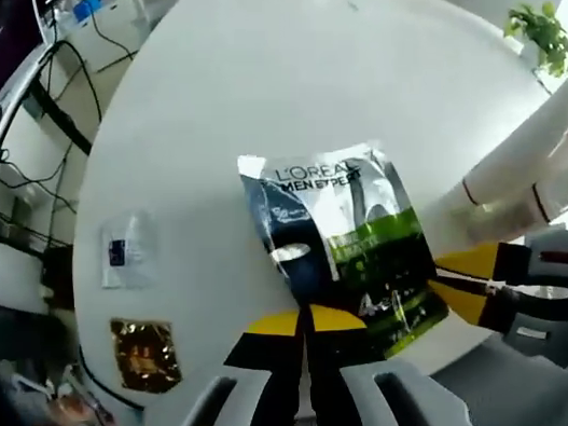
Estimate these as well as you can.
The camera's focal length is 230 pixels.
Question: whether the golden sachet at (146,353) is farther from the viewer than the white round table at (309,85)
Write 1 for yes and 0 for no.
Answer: 0

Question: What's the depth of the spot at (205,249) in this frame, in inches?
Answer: 6.1

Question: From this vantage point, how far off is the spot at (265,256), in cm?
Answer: 15.3

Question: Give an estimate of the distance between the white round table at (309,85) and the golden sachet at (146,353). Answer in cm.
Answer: 28.7

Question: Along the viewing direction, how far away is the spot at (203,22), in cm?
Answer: 30.5

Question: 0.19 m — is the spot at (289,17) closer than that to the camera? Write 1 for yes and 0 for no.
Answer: 0

